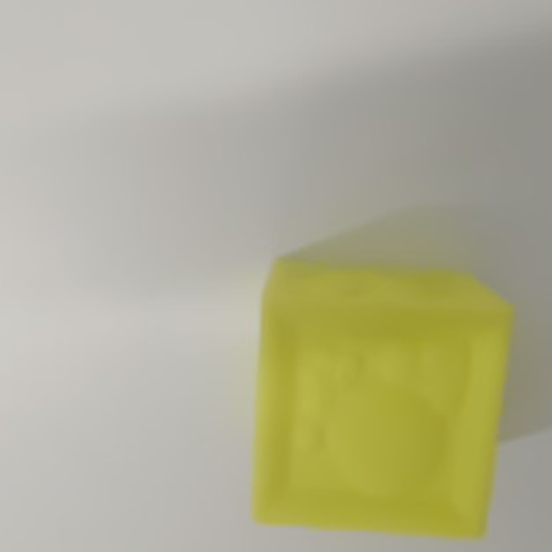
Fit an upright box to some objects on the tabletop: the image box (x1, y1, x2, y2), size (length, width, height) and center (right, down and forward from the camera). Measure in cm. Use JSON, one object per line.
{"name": "yellow cube", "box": [253, 260, 512, 536], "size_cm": [5.5, 5.3, 5.2], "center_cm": [2.4, 2.7, 21.9]}

